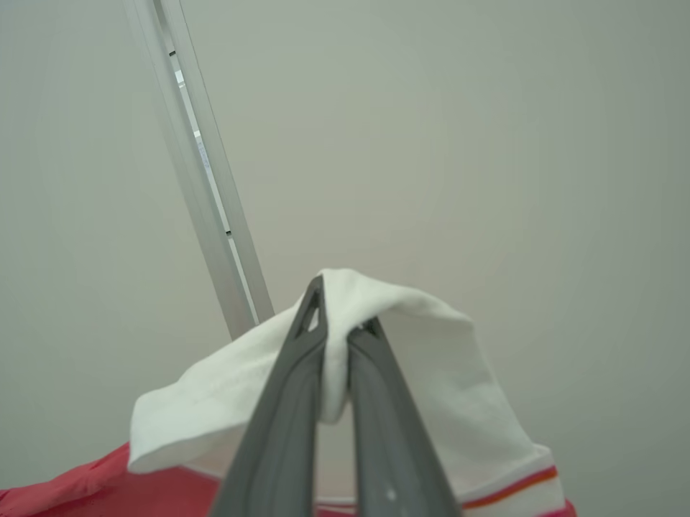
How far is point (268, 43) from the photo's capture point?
45.7cm

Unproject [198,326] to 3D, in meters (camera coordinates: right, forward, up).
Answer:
(-0.230, 0.545, -0.108)

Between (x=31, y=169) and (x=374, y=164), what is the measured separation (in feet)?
1.96

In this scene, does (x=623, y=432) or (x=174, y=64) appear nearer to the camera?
(x=623, y=432)

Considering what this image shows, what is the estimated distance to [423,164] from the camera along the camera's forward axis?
1.441 ft

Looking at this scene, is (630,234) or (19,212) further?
(19,212)

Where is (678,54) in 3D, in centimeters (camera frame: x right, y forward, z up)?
(35.0, 37.2, 21.4)

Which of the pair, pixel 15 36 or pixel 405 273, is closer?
pixel 405 273

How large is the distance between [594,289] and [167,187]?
0.58m

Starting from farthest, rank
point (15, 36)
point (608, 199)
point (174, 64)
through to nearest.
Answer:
1. point (15, 36)
2. point (174, 64)
3. point (608, 199)

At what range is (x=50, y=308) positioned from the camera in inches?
23.87

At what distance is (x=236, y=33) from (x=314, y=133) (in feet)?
0.58

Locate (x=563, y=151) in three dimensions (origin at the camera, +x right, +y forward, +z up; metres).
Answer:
(0.244, 0.407, 0.119)

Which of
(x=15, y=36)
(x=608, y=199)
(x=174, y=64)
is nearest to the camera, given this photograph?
(x=608, y=199)

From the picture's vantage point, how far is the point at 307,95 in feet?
1.50

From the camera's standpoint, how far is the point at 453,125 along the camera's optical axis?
1.399 ft

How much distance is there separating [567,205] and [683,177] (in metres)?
0.12

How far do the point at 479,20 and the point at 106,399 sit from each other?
0.81 metres

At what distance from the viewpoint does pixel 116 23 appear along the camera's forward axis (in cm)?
50.3

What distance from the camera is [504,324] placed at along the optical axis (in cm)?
44.6

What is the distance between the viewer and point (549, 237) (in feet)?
1.38

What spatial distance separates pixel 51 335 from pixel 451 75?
783 millimetres

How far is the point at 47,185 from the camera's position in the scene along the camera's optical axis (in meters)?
0.57
